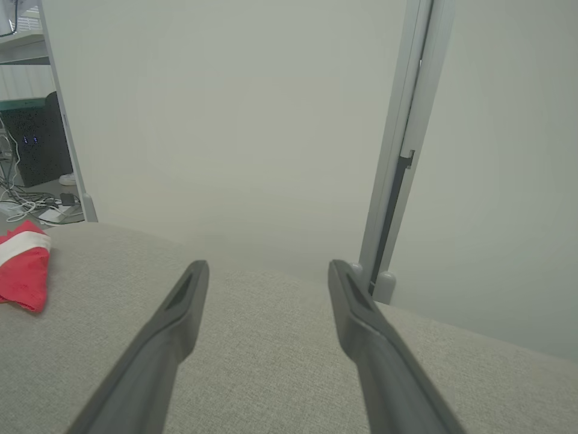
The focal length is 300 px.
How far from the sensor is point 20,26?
1198 mm

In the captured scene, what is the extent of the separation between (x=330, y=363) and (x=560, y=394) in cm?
21.2

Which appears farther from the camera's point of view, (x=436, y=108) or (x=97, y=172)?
(x=97, y=172)

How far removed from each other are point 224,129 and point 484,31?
1.704ft

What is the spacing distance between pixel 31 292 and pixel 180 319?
352mm

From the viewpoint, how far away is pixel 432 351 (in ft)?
1.007

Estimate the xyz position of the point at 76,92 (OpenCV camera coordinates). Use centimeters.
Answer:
(-65.5, -38.6, 87.8)

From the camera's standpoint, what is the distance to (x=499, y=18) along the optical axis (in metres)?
0.476

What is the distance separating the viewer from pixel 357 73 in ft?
1.903

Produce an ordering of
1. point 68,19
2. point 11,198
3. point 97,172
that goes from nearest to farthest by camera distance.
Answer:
point 68,19
point 97,172
point 11,198

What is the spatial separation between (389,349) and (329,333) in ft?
0.855

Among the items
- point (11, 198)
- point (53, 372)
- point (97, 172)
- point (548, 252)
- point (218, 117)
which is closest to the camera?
point (53, 372)

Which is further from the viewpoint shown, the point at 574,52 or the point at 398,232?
the point at 398,232

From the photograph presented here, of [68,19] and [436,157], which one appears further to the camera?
[68,19]

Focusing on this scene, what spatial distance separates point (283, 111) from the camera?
657mm

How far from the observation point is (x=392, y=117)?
0.584 m

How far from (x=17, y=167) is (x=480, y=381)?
7.637 feet

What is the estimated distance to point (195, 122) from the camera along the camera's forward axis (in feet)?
2.473

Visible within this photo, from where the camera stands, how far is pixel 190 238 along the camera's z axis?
0.904m

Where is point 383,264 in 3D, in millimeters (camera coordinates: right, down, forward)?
(212, 108, 687)

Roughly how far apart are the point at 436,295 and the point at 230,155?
0.573 m

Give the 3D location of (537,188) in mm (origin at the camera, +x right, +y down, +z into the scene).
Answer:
(413, -46, 525)

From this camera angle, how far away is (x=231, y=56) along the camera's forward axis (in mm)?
659
